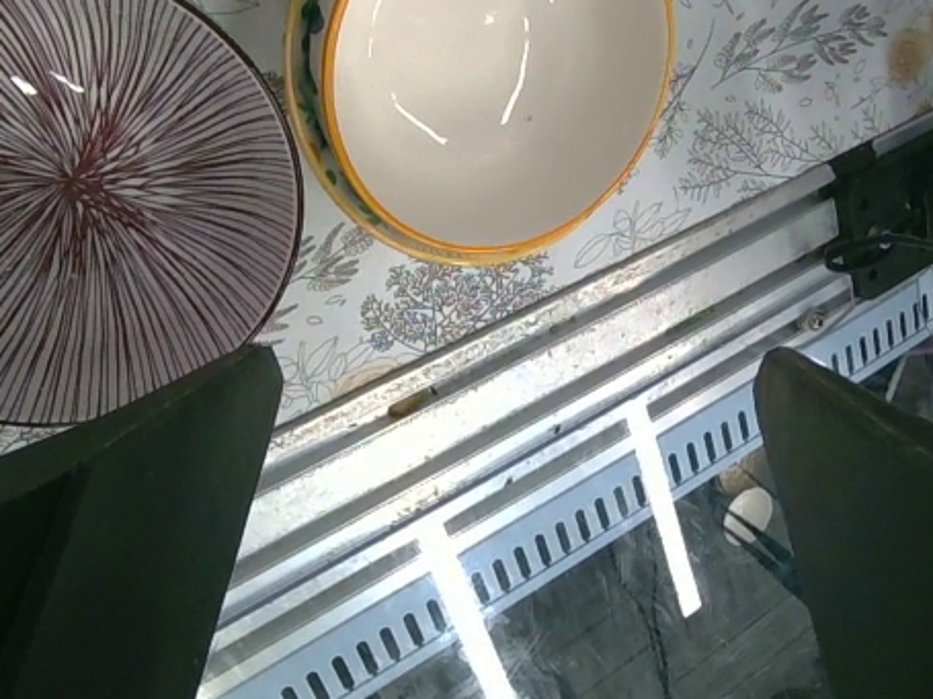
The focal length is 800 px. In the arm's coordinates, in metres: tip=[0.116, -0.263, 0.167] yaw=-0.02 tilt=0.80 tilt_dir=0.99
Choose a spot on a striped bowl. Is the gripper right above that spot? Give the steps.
Striped bowl: at (70, 189)
Where the gripper would land: (306, 226)
Offset right in the picture ≈ -0.072 m
Offset up in the picture ≈ 0.021 m
Picture right, in the arm's axes = (cos(yaw), sin(yaw)) = (cos(-0.02), sin(-0.02)) = (1.000, -0.020)
Picture up, in the arm's axes = (-sin(yaw), cos(yaw)) = (0.020, 1.000)
Move = offset right × picture right + offset up × picture up = -0.072 × (1.000, -0.020) + 0.021 × (0.020, 1.000) = (-0.072, 0.022) m
Target = tip + move = (0.116, -0.263) + (-0.072, 0.022) = (0.044, -0.241) m
Distance to move = √((-0.072)² + 0.022²) = 0.075 m
Lined up (within 0.02 m)? 0.075 ≥ 0.02, so no
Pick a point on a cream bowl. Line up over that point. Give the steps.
Cream bowl: at (497, 58)
Where the gripper would land: (306, 226)
Offset right in the picture ≈ 0.056 m
Offset up in the picture ≈ 0.059 m
Picture right, in the arm's axes = (cos(yaw), sin(yaw)) = (cos(-0.02), sin(-0.02)) = (1.000, -0.020)
Picture up, in the arm's axes = (-sin(yaw), cos(yaw)) = (0.020, 1.000)
Move = offset right × picture right + offset up × picture up = 0.056 × (1.000, -0.020) + 0.059 × (0.020, 1.000) = (0.057, 0.058) m
Target = tip + move = (0.116, -0.263) + (0.057, 0.058) = (0.173, -0.205) m
Distance to move = √(0.057² + 0.058²) = 0.081 m
Lined up to begin with (within 0.02 m)? 0.081 ≥ 0.02, so no
